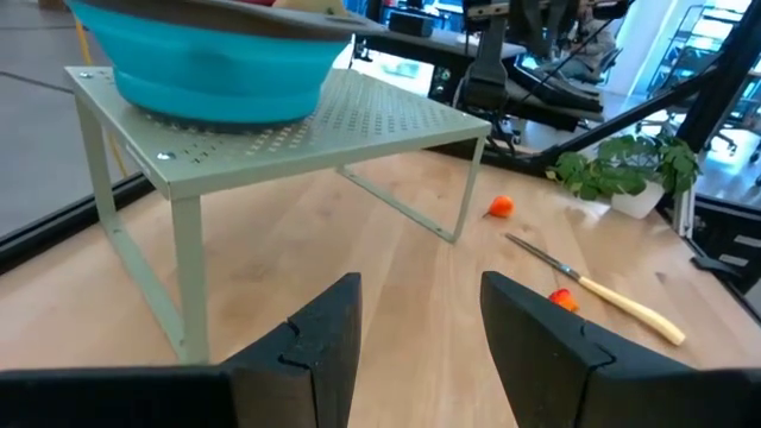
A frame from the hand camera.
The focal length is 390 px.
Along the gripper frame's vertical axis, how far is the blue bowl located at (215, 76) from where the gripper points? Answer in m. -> Up: 0.057 m.
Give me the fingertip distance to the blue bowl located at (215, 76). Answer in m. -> 0.183 m.
